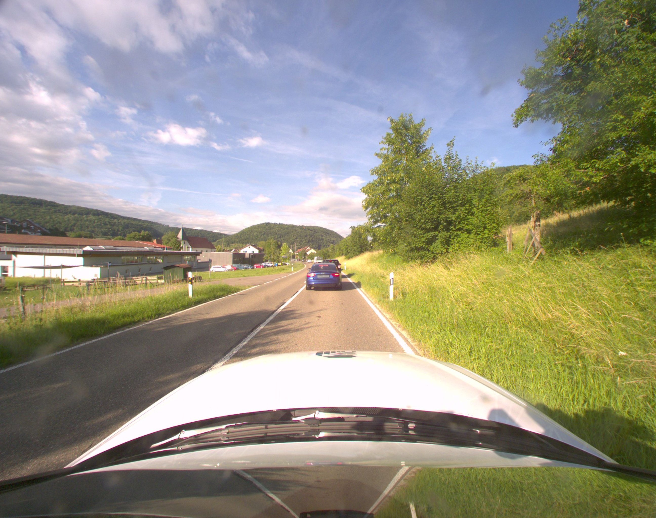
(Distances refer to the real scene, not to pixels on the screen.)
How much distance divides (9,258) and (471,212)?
7417cm

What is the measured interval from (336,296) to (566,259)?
23.7ft

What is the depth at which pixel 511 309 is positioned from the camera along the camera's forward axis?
489 cm

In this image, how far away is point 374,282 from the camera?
13.5 m

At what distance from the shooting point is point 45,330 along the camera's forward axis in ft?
15.7

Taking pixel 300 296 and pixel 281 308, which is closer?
pixel 281 308

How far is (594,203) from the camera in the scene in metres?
7.83

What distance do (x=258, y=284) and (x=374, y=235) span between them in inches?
591

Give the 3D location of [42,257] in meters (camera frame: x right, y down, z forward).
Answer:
(-49.21, 0.01, 41.62)

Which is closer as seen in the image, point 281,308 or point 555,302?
point 555,302

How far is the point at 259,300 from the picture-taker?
368 inches

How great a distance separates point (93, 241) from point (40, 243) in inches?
670

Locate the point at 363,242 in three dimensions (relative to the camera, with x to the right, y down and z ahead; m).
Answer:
(6.99, -3.36, 56.26)

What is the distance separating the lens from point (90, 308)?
22.7ft

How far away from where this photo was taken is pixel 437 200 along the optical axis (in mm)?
14529

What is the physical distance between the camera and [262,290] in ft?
40.7

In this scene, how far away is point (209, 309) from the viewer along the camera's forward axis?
7.68 metres

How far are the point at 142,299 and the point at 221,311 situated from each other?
2.85 meters

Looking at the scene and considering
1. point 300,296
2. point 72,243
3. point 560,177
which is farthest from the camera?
point 72,243

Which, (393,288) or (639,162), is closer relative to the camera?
(639,162)

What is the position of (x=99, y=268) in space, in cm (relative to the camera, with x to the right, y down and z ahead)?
(-3903, 178, 4113)

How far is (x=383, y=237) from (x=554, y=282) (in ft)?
60.5

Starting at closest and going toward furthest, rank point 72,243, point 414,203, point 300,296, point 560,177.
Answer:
1. point 560,177
2. point 300,296
3. point 414,203
4. point 72,243
